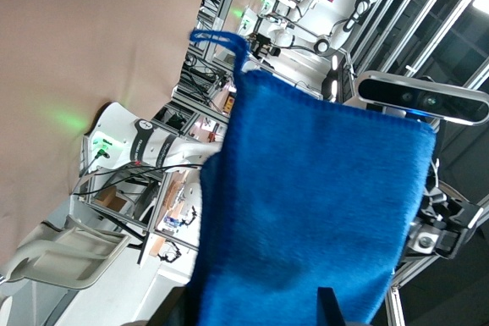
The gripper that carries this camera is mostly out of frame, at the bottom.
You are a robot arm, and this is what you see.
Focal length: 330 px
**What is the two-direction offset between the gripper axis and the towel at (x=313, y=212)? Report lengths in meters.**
0.032 m right and 0.049 m up.

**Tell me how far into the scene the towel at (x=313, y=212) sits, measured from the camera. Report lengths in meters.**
~0.175 m.

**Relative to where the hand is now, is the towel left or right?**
Right.

